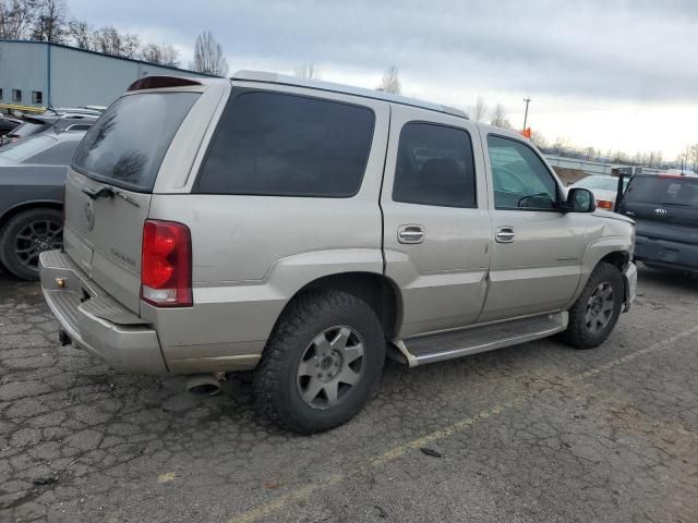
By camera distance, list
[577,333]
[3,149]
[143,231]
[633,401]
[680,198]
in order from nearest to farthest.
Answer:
[143,231] < [633,401] < [577,333] < [3,149] < [680,198]

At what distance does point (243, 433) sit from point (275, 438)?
0.64 feet

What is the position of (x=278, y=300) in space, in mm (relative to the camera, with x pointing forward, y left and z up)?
(2904, 359, -198)

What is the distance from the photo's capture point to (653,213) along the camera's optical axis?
8234mm

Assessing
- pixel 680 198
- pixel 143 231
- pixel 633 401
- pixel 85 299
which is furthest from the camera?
pixel 680 198

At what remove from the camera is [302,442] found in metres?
3.25

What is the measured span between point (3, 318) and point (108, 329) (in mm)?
2715

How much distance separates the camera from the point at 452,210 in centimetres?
367

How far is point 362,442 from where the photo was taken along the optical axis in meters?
3.31

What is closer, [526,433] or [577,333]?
[526,433]

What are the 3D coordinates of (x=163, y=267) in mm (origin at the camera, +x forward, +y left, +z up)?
(2639, 862, -28)

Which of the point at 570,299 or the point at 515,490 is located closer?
the point at 515,490

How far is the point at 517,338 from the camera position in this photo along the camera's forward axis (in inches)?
169

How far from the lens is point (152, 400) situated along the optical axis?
3.61 metres

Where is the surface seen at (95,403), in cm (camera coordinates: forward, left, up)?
(351, 156, -88)

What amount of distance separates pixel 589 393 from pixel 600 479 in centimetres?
126

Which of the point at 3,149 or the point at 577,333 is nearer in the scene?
the point at 577,333

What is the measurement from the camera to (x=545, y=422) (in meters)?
3.75

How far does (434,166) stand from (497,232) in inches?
26.3

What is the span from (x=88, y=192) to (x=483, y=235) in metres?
2.47

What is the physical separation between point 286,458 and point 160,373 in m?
0.83

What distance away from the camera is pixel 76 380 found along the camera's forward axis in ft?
12.4

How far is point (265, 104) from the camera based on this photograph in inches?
118
